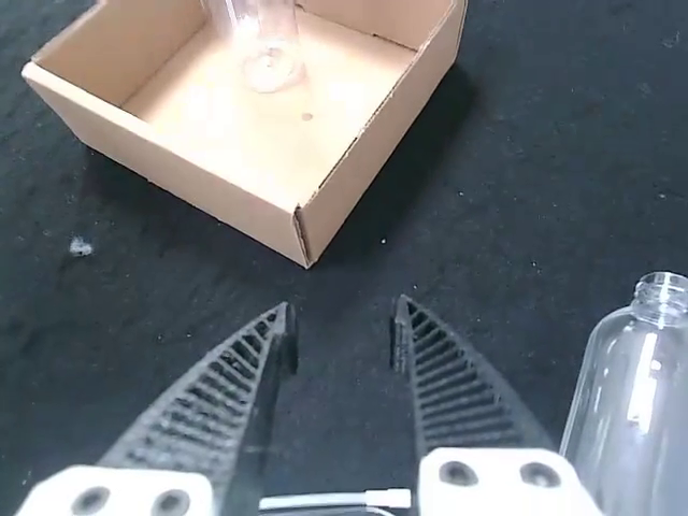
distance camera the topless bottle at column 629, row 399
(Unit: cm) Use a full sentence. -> The distance between the lens and the topless bottle at column 629, row 399 is 16.8 centimetres.
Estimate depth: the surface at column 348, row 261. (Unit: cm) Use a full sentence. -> Looking through the camera, the surface at column 348, row 261 is about 23.3 centimetres away.
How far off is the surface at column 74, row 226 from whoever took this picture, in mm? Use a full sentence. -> Relative to the camera, the surface at column 74, row 226 sits at a depth of 250 millimetres.
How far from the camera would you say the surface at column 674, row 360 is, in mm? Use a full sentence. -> The surface at column 674, row 360 has a depth from the camera of 165 millimetres.
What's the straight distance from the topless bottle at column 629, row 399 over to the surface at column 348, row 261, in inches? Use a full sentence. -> Measured in 3D, the distance from the topless bottle at column 629, row 399 to the surface at column 348, row 261 is 4.9 inches.
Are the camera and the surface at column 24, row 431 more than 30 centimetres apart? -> no
